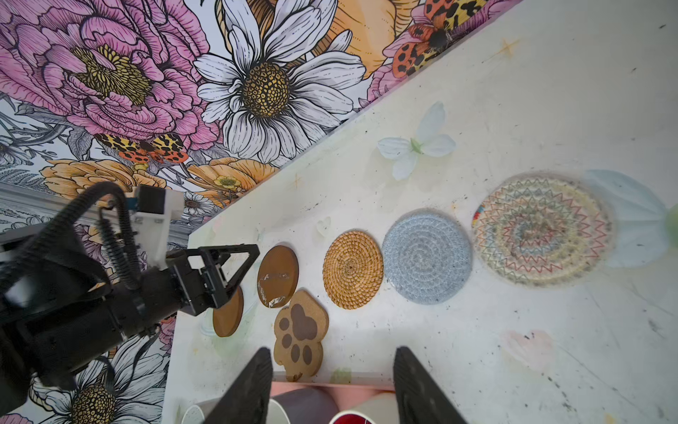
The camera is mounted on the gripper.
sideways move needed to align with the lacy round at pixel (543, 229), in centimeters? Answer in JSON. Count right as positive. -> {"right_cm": 20.3}
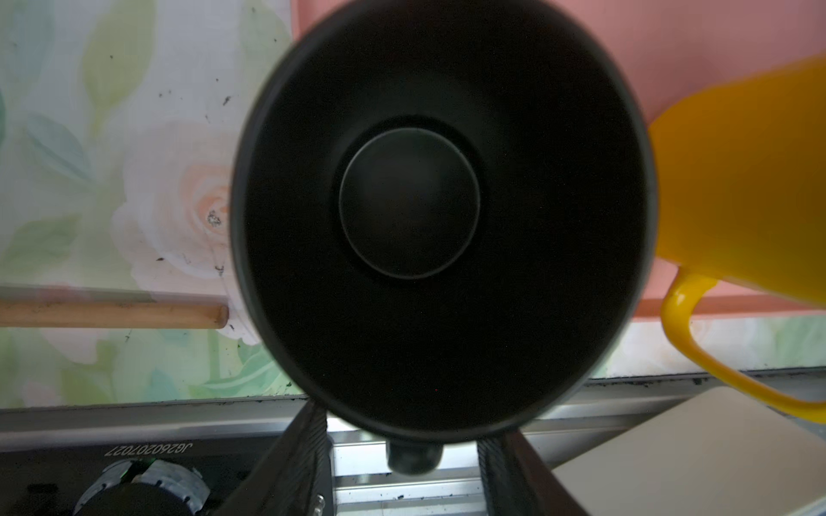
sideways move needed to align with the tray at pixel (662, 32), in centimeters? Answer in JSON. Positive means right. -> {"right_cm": 12.7}
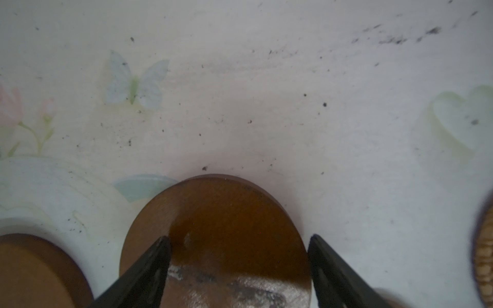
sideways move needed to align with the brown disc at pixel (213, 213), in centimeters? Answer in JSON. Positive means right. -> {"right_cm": -1.4}
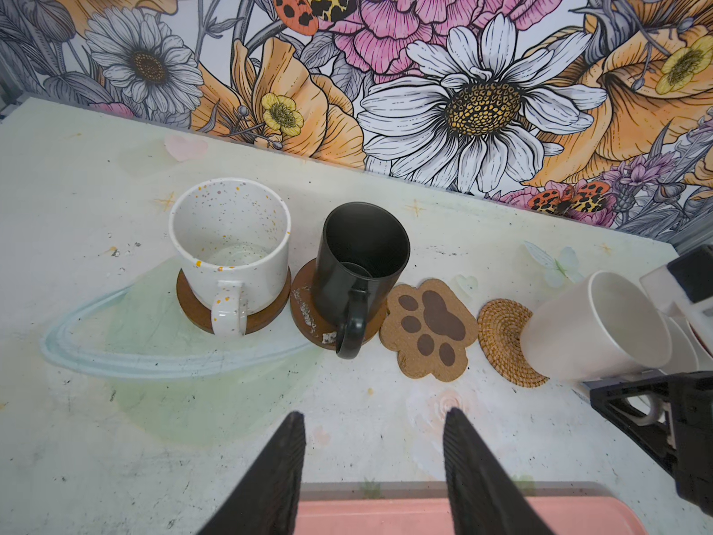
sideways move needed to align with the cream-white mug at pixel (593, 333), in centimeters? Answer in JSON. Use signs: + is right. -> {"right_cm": 18.8}
